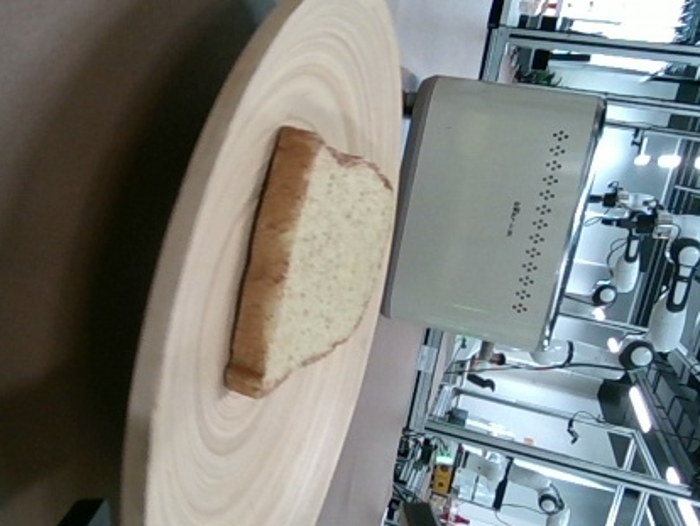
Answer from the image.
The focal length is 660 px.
| farther from viewpoint the surface at column 43, row 303 vs the surface at column 340, row 127 | surface at column 340, row 127 |
| point-to-point distance the plate at column 239, row 465–the surface at column 340, row 127 (m) | 0.176 |
| distance camera to the plate at column 239, row 465 (m) | 0.313 |
| depth of the surface at column 450, row 66 (m) | 0.895 |
| true distance the surface at column 212, row 131 to the surface at column 7, row 347 (m) | 0.079 |
